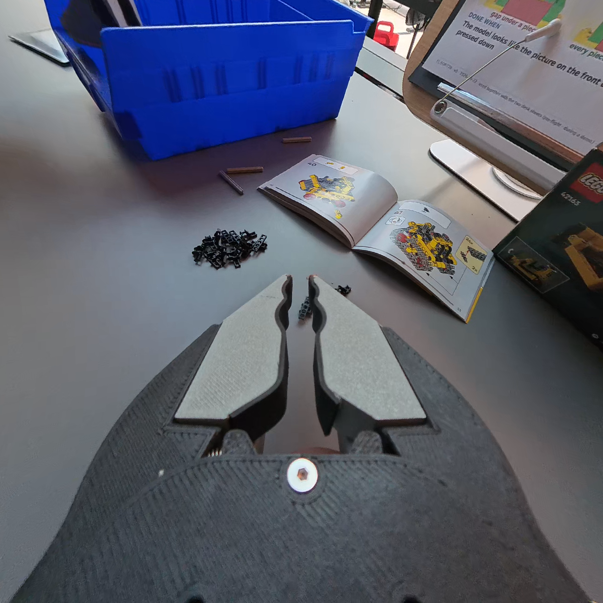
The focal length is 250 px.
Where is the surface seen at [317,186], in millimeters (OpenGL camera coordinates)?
(17, 119, -263)

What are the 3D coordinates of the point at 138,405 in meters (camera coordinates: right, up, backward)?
(-0.043, -0.027, -0.067)

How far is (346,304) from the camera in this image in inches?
4.27

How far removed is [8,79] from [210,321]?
0.43 metres

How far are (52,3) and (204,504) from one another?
1.631 ft

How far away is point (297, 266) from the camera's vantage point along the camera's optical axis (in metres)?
0.22

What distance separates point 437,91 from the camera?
10.59 inches

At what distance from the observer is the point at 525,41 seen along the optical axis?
0.22 m

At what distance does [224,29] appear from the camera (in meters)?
0.21

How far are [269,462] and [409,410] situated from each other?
0.125ft

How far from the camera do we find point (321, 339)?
0.292 ft

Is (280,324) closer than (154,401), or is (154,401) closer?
(154,401)

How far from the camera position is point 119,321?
177mm

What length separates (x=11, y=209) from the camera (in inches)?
8.38

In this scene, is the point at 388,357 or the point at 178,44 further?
the point at 178,44

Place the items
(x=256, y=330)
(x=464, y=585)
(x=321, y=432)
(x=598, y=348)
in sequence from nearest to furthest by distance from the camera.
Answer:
(x=464, y=585) < (x=256, y=330) < (x=321, y=432) < (x=598, y=348)

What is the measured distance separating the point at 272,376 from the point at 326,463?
1.15 inches

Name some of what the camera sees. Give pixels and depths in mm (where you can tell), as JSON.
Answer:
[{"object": "printed sheet", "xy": [522, 65], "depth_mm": 230}, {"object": "small black link", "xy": [305, 308]}, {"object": "blue bin", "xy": [228, 98], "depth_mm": 260}, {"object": "open instruction booklet", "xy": [375, 222], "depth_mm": 262}]
